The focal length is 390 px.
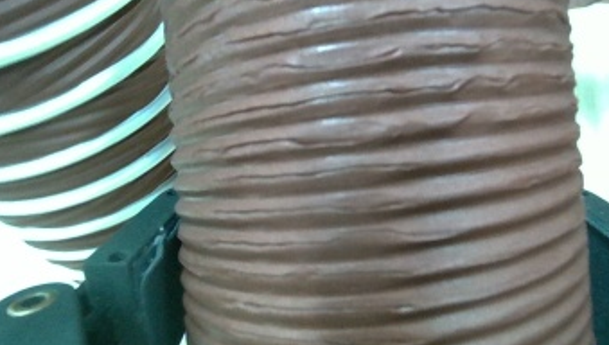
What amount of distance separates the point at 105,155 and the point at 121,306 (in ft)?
0.196

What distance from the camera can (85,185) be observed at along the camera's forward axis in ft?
0.380

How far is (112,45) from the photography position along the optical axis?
0.336ft

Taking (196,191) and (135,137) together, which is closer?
(196,191)

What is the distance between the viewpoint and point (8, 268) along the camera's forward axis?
20.8 cm

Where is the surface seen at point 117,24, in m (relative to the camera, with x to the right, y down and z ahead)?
(-0.047, -0.038, 0.102)

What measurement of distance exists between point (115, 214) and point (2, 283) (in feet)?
0.412

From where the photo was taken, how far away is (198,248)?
0.066 metres

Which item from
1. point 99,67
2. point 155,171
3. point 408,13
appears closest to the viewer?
point 408,13

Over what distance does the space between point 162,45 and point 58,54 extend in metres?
0.028

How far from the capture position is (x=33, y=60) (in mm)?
92

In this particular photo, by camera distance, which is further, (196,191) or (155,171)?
(155,171)

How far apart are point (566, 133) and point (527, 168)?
1.1cm

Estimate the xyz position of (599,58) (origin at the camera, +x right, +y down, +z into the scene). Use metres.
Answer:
(0.204, -0.079, 0.253)

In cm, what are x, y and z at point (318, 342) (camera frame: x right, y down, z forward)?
(0.2, 2.4, 5.4)

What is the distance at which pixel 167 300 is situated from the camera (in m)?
0.073

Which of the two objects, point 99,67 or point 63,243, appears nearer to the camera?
point 99,67

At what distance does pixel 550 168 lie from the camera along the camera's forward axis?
0.180 ft

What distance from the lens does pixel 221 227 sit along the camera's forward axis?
0.203 ft

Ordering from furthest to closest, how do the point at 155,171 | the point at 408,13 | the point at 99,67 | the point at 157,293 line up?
1. the point at 155,171
2. the point at 99,67
3. the point at 157,293
4. the point at 408,13

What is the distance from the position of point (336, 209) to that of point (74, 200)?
0.094 meters

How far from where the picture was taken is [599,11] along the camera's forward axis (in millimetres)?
292

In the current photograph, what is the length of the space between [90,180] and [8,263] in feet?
0.455
